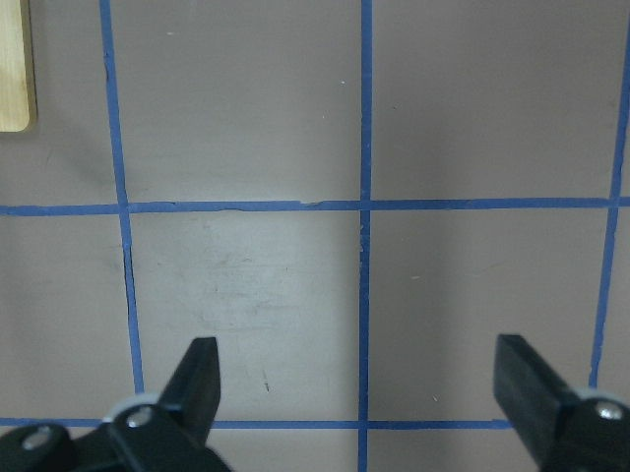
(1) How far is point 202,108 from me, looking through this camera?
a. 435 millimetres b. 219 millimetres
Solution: a.
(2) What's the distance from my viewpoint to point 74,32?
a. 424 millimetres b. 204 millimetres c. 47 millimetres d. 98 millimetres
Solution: a.
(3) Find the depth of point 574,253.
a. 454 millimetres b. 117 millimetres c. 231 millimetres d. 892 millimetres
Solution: a.
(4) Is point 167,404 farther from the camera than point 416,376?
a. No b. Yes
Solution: a.
